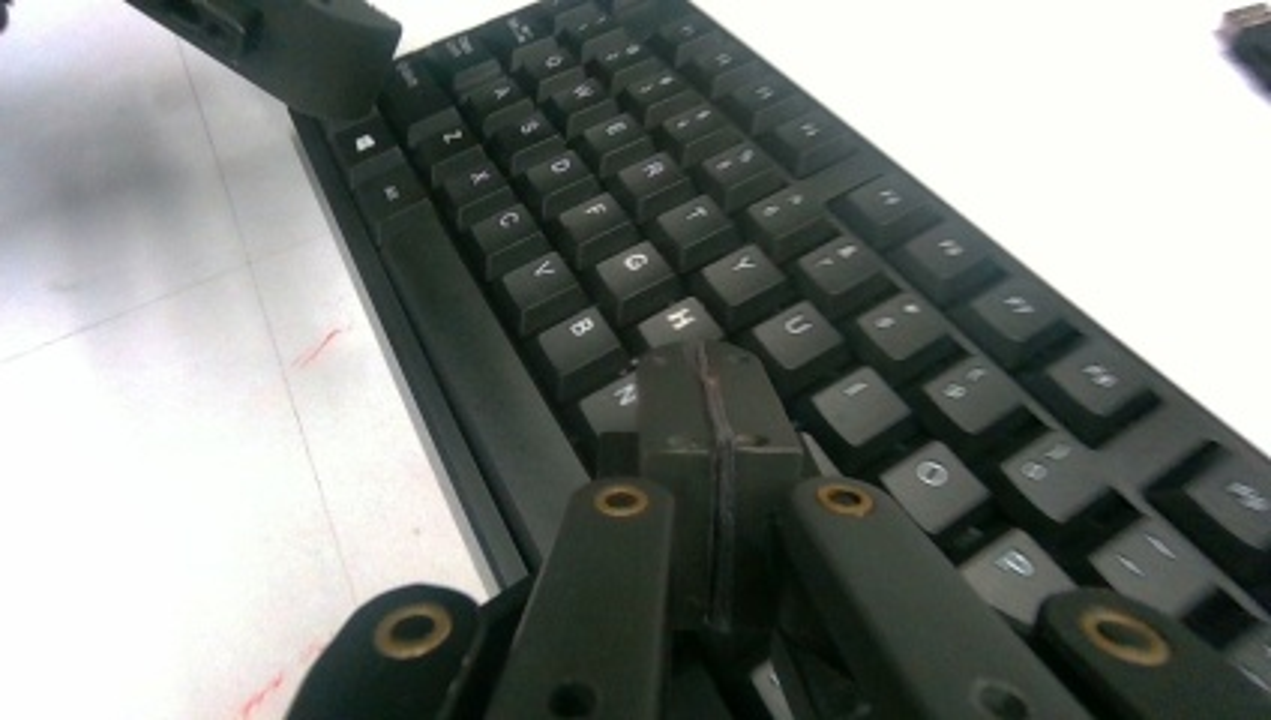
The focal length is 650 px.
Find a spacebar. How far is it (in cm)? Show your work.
Pixel: (532, 469)
Endpoints: (454, 407), (525, 370)
Size in pixels = sqrt((525 - 454)^2 + (407 - 370)^2) = 80 px
True size ≈ 1.6 cm
Distance from the camera = focal length * true size / size in pixels = 650 * 1.6 / 80 = 13.0 cm
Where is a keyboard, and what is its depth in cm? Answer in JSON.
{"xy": [601, 196], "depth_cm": 15.6}
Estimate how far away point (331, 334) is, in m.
0.163
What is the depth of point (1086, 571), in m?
0.106
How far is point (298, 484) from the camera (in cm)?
14.2
